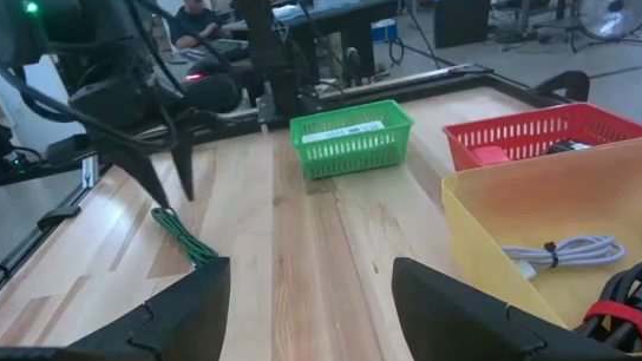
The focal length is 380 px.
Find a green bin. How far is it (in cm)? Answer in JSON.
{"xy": [349, 139], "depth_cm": 47.4}
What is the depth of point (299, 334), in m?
0.292
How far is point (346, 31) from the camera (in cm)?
117.7
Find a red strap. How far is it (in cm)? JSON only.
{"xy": [609, 308], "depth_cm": 22.2}
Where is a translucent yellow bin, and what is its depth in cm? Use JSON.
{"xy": [532, 202], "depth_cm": 32.7}
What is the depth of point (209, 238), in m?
0.439
